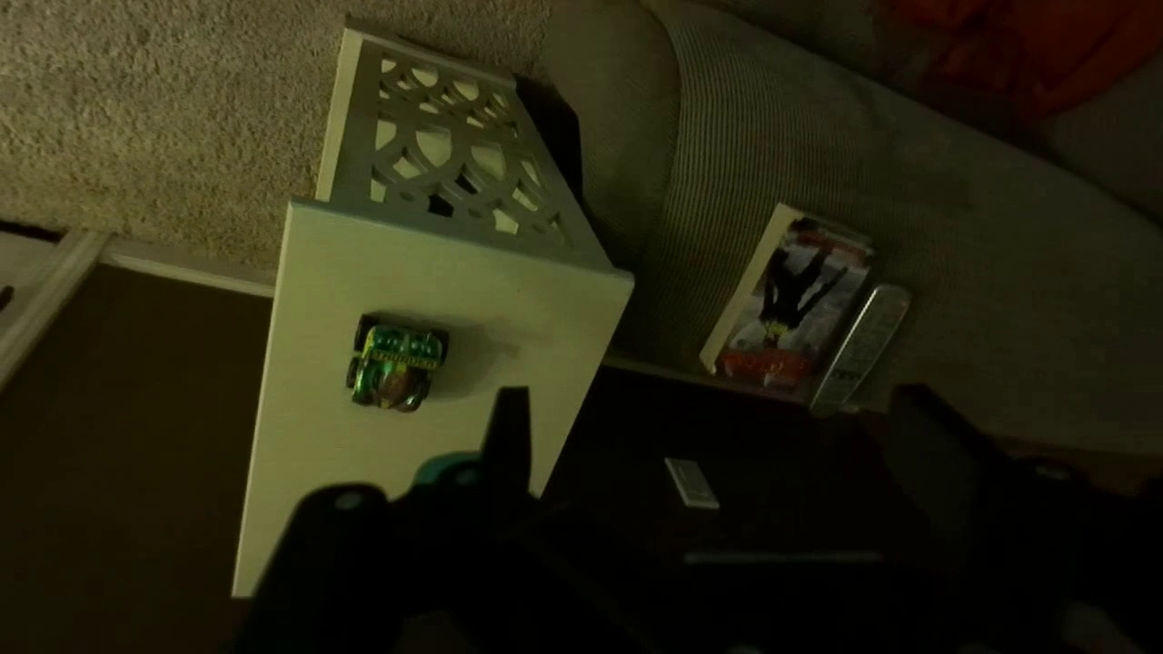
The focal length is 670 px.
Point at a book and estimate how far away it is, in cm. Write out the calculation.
Position in the image: (805, 273)
Edge pixels: (748, 383), (831, 223)
Apparent span = sqrt((831 - 748)^2 + (383 - 223)^2) = 180 px
Physical span: about 17.3 cm
Depth = focal length * physical span / apparent span = 670 * 17.3 / 180 = 64.4 cm
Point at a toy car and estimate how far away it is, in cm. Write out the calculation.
Position in the image: (402, 352)
Edge pixels: (386, 408), (405, 327)
Apparent span = sqrt((405 - 386)^2 + (408 - 327)^2) = 83 px
Physical span: about 6.3 cm
Depth = focal length * physical span / apparent span = 670 * 6.3 / 83 = 50.9 cm
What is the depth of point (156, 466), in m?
0.84
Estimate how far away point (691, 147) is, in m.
0.62
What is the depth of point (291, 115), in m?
1.10
